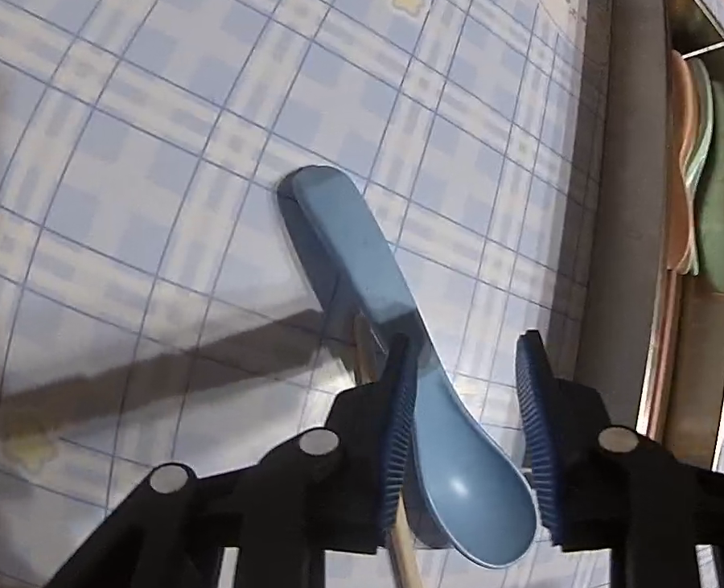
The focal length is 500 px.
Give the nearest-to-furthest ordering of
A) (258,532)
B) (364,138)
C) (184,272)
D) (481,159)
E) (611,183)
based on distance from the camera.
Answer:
(258,532) < (184,272) < (364,138) < (481,159) < (611,183)

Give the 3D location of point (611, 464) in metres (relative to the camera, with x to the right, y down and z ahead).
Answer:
(0.039, 0.029, 0.070)

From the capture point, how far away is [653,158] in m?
0.18

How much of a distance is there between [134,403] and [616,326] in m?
0.17

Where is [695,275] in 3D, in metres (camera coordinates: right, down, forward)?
(0.182, -0.006, 0.230)

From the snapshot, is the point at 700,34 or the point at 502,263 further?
the point at 700,34

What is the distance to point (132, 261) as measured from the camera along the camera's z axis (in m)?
0.12

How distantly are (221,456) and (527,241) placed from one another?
0.445ft

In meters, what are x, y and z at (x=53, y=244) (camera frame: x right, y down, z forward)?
(-0.082, -0.009, 0.112)

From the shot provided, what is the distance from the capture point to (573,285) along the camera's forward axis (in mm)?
198

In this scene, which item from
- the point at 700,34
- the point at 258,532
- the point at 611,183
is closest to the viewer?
the point at 258,532

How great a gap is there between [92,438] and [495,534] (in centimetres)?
13.2

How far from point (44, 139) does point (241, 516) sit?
10.4 centimetres

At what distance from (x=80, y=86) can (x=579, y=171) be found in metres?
0.20

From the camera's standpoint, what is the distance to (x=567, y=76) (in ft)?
0.66

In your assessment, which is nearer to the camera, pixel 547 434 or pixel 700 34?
pixel 547 434

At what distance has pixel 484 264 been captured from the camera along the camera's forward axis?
0.18m

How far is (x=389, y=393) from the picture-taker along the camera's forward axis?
0.10 m

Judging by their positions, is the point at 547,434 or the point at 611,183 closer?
the point at 547,434

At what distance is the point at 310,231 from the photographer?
5.73 inches

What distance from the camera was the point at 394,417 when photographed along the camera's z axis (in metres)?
0.09

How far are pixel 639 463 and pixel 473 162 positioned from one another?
0.430 ft

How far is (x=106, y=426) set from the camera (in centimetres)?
11.8
